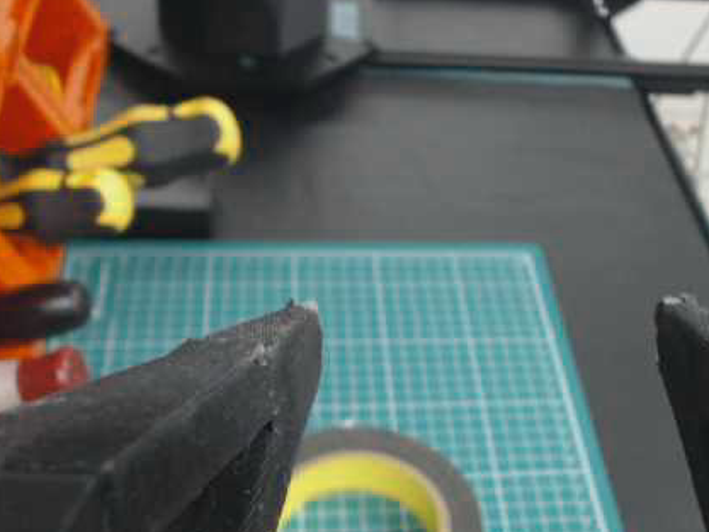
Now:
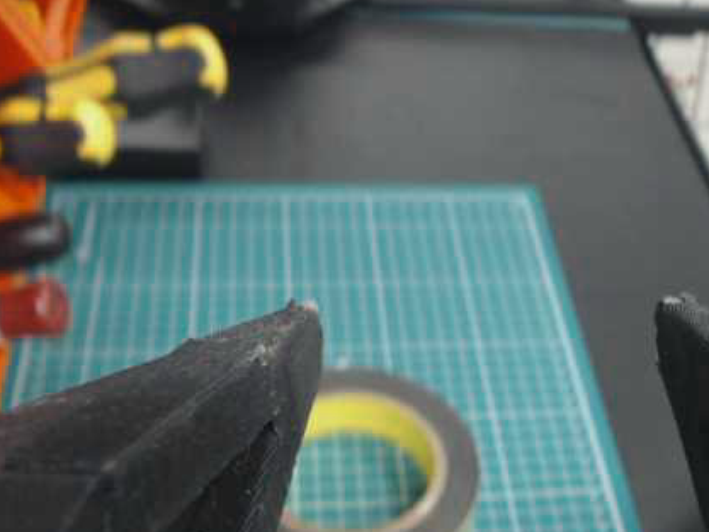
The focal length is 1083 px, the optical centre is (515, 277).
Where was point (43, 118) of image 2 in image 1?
[64, 186]
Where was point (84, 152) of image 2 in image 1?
[103, 220]
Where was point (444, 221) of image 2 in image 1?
[449, 278]
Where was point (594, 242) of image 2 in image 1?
[596, 300]
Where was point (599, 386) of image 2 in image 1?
[601, 444]
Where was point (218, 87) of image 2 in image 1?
[232, 155]
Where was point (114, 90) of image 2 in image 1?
[132, 159]
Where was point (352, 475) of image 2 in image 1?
out of view
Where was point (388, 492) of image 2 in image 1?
out of view
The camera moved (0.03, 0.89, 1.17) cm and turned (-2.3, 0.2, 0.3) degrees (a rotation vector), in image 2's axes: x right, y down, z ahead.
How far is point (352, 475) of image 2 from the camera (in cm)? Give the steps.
In image 1: out of view, so can't triangulate
Depth ≈ 51.6 cm
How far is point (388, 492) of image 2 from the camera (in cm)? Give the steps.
In image 1: out of view, so can't triangulate
Depth ≈ 51.2 cm
